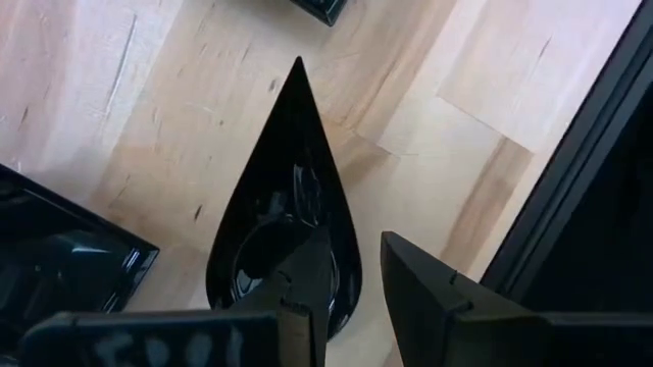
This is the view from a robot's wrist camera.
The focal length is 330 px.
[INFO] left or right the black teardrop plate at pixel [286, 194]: Left.
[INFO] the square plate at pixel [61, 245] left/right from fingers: Left by 3.5 in.
